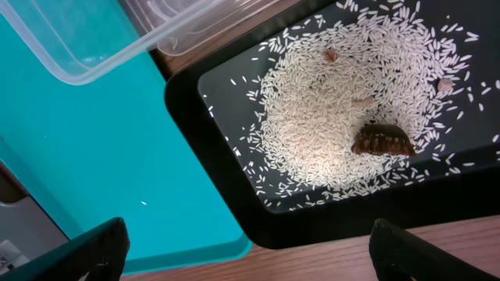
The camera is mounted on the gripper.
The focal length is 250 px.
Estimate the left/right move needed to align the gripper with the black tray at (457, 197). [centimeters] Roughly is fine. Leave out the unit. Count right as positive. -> 17
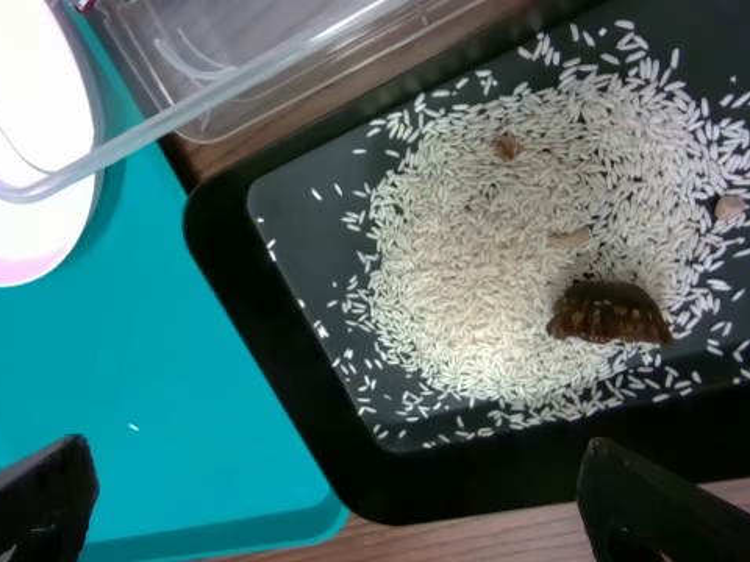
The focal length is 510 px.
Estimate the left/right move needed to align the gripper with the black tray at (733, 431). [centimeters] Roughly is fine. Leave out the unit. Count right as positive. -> 17
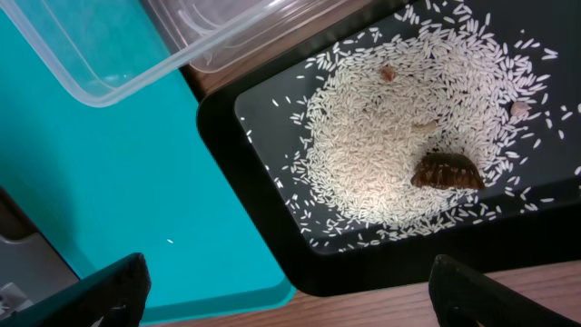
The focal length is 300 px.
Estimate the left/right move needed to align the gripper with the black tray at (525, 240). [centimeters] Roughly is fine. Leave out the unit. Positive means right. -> 17
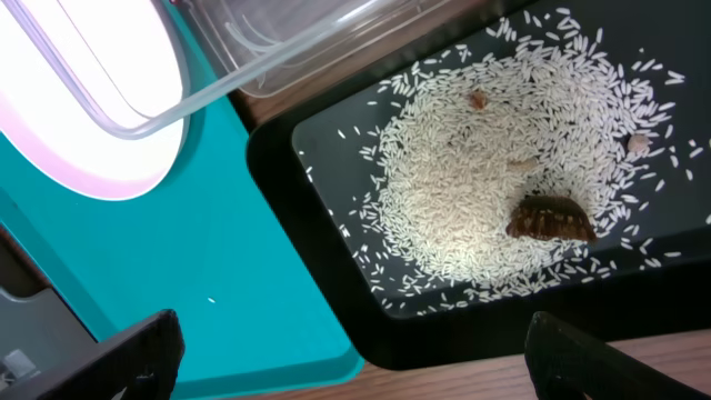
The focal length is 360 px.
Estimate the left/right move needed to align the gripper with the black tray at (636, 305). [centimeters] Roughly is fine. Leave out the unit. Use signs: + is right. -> 17
